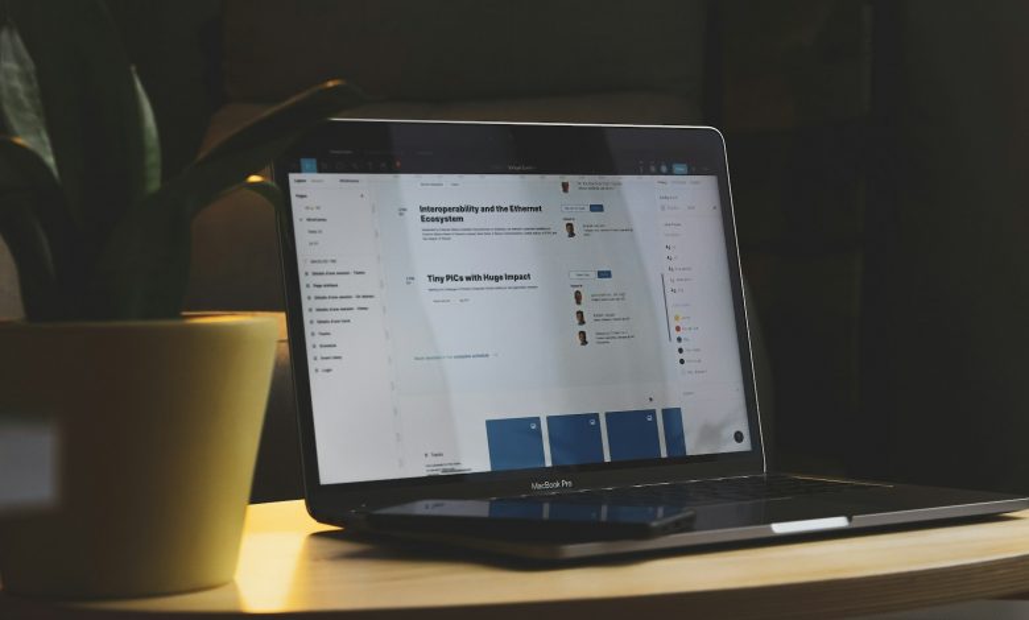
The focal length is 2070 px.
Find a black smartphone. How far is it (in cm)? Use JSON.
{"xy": [530, 520], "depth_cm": 98.1}
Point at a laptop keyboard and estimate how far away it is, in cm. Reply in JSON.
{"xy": [706, 491], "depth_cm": 117.9}
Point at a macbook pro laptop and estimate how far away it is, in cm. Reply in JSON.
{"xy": [538, 342], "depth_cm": 120.7}
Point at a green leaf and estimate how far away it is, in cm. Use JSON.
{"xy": [152, 259], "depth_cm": 92.7}
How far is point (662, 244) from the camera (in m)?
1.26
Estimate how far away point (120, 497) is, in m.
0.92
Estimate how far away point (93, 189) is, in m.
0.93
